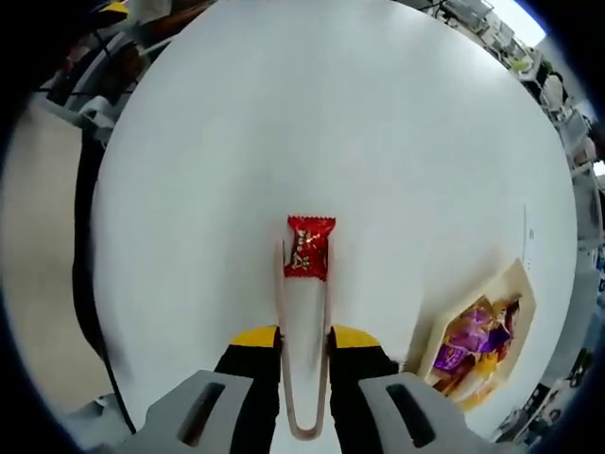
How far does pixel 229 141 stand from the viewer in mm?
142

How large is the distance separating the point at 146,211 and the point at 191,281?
8.1 centimetres

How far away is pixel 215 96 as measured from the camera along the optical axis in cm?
14.4

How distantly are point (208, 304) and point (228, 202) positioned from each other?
80 millimetres

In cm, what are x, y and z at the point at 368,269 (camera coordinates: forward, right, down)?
(13.8, 4.5, 2.6)

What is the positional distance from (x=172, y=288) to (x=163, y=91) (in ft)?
0.735

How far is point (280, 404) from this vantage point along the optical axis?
0.133m

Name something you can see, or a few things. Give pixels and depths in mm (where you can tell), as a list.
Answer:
- container [514,289]
- red wrapped candy [310,248]: 131 mm

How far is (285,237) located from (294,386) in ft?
0.417

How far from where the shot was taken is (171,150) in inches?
5.59

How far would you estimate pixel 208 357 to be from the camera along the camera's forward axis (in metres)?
0.134

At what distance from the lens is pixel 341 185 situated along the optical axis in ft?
0.461

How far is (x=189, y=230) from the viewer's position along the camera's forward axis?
139 millimetres

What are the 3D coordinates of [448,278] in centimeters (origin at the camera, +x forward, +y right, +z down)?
(13.8, 12.3, 3.9)

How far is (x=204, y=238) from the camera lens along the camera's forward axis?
13.9 cm
